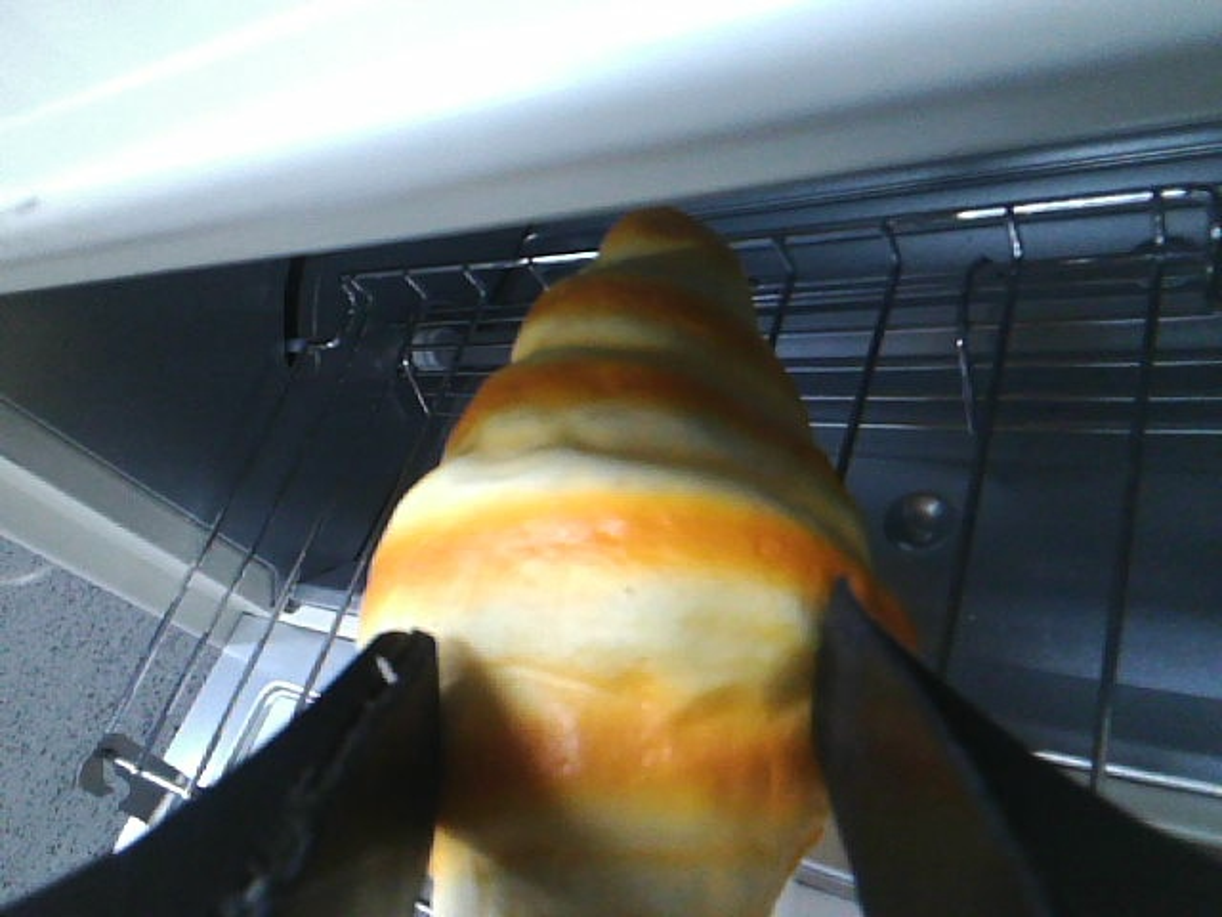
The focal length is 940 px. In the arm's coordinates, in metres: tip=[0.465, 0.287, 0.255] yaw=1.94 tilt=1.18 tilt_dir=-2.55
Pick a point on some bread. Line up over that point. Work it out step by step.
Bread: at (625, 543)
Going straight down, the gripper lands at: (629, 694)
Offset right in the picture ≈ 0.011 m
Offset up in the picture ≈ 0.006 m
Picture right, in the arm's axes = (cos(yaw), sin(yaw)) = (cos(1.94), sin(1.94)) = (-0.361, 0.933)
Picture up, in the arm's axes = (-sin(yaw), cos(yaw)) = (-0.933, -0.361)
Move = offset right × picture right + offset up × picture up = 0.011 × (-0.361, 0.933) + 0.006 × (-0.933, -0.361) = (-0.010, 0.008) m
New position = tip + move = (0.465, 0.287) + (-0.010, 0.008) = (0.455, 0.295) m
Distance to move = √((-0.010)² + 0.008²) = 0.013 m
Lined up already (within 0.02 m)? 0.013 < 0.02, so yes
